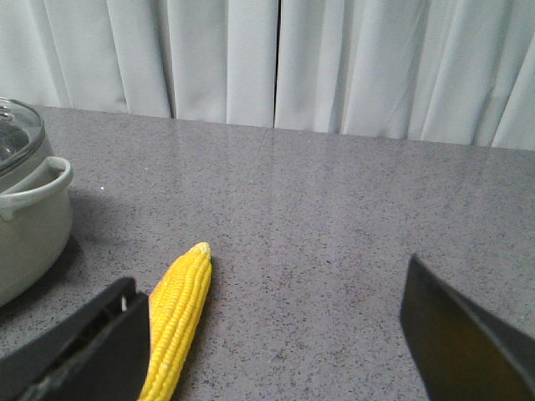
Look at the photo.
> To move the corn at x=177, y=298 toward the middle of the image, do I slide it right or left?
Right
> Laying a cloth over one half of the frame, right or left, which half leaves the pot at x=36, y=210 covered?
Left
